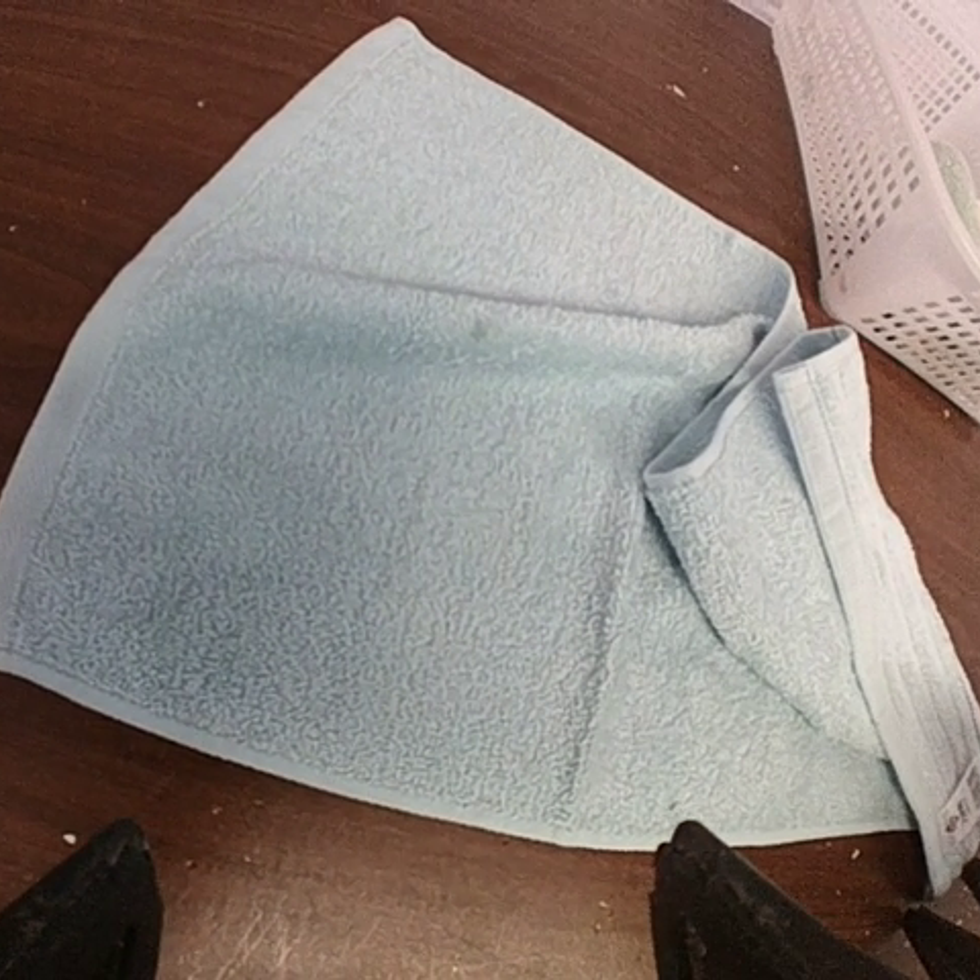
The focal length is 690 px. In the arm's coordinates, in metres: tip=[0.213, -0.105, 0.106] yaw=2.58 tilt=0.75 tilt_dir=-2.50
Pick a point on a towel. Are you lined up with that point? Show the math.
Towel: at (444, 491)
Where the gripper would land if lowered vertically: (300, 784)
Gap right in the picture ~ 0.043 m
Gap up in the picture ~ 0.088 m
Picture right, in the arm's axes = (cos(yaw), sin(yaw)) = (cos(2.58), sin(2.58)) = (-0.846, 0.533)
Picture up, in the arm's axes = (-sin(yaw), cos(yaw)) = (-0.533, -0.846)
Move = gap right * picture right + gap up * picture up = 0.043 * (-0.846, 0.533) + 0.088 * (-0.533, -0.846) = (-0.083, -0.052) m
Target = tip + move = (0.213, -0.105) + (-0.083, -0.052) = (0.130, -0.157) m
Length of the move = sqrt((-0.083)**2 + (-0.052)**2) = 0.098 m
Lined up (within 0.02 m)? 0.098 >= 0.02, so no
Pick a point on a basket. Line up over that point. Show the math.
Basket: at (883, 82)
Where the gripper would land if lowered vertically: (300, 784)
Gap right in the picture ~ 0.239 m
Gap up in the picture ~ 0.285 m
Picture right, in the arm's axes = (cos(yaw), sin(yaw)) = (cos(2.58), sin(2.58)) = (-0.846, 0.533)
Picture up, in the arm's axes = (-sin(yaw), cos(yaw)) = (-0.533, -0.846)
Move = gap right * picture right + gap up * picture up = 0.239 * (-0.846, 0.533) + 0.285 * (-0.533, -0.846) = (-0.354, -0.114) m
Target = tip + move = (0.213, -0.105) + (-0.354, -0.114) = (-0.141, -0.219) m
Length of the move = sqrt((-0.354)**2 + (-0.114)**2) = 0.372 m
Lined up to begin with (within 0.02 m)? 0.372 >= 0.02, so no
